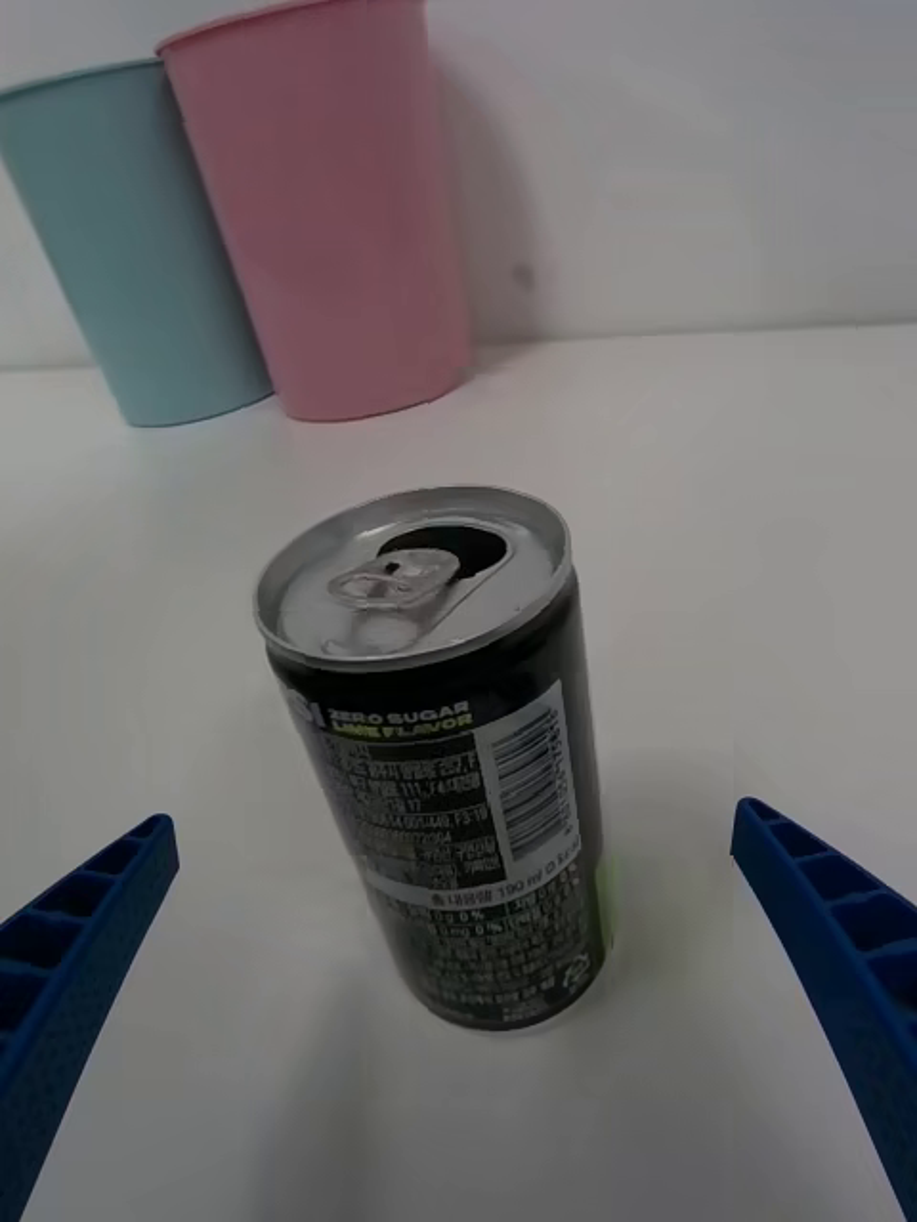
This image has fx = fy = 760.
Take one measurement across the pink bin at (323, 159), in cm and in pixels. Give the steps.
Actual span ≈ 14.0 cm
Edges: (225, 235), (443, 181)
Apparent span = √((443 − 225)² + (235 − 181)²) = 225 px
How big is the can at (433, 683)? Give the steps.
Actual span ≈ 11.1 cm
Edges: (397, 496), (500, 1030)
Apparent span = √((500 − 397)² + (1030 − 496)²) = 544 px
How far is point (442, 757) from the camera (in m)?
0.110
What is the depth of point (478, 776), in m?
0.114
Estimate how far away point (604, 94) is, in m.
0.470
